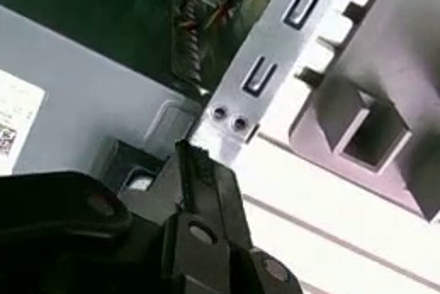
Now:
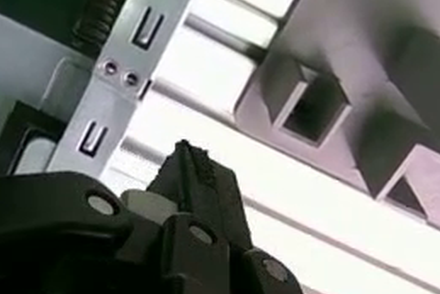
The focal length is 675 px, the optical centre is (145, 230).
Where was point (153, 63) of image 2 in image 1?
[263, 109]
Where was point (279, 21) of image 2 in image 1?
[337, 47]
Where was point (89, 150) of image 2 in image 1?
hidden
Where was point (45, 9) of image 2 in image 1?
[142, 49]
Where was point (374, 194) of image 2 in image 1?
[429, 217]
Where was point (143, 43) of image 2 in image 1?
[254, 90]
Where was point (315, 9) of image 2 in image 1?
[372, 36]
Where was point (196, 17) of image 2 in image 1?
hidden
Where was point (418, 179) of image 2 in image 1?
out of view
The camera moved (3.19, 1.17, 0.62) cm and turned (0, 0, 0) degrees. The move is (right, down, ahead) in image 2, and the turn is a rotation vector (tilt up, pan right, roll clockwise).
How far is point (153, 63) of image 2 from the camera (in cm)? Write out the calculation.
Same point in image 1: (263, 109)
Lens distortion: small
With the camera's turn undone = (263, 109) rotated by (0, 0, 0) degrees = (263, 109)
Shift in x = 263 - 153 = 110 px
Pixels from centre = 263 - 145 = 118 px
Depth = (focal length * move right - pixels from centre * move ahead) / shift = (675 * 3.19 - 118 * 0.62) / 110 = (2153.25 - 73.16) / 110 = 2080.09 / 110 = 18.9 cm
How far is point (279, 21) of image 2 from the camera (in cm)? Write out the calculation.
Same point in image 1: (337, 47)
Lens distortion: small
With the camera's turn undone = (337, 47) rotated by (0, 0, 0) degrees = (337, 47)
Shift in x = 337 - 279 = 58 px
Pixels from centre = 337 - 145 = 192 px
Depth = (focal length * move right - pixels from centre * move ahead) / shift = (675 * 3.19 - 192 * 0.62) / 58 = (2153.25 - 119.04) / 58 = 2034.21 / 58 = 35.1 cm
